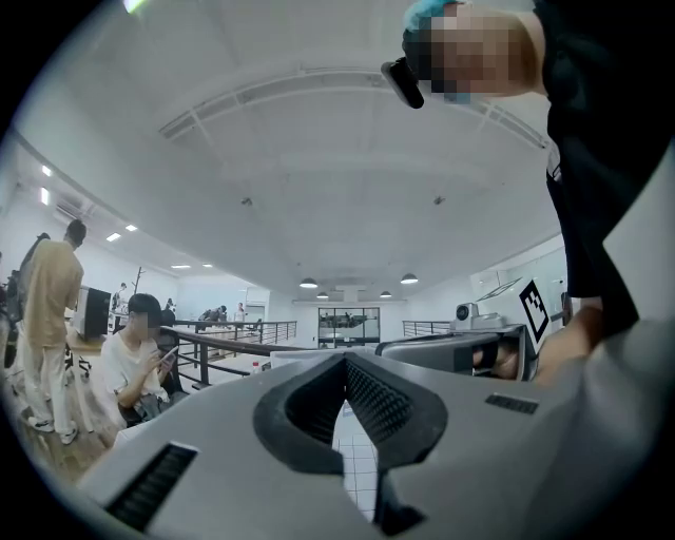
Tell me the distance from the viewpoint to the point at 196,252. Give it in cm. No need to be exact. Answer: 235
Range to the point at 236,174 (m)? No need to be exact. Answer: 2.31
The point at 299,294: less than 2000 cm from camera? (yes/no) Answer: yes
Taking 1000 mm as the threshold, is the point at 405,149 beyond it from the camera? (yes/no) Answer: yes
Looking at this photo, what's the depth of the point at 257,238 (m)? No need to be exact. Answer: 4.00
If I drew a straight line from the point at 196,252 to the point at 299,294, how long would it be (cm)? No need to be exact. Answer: 570
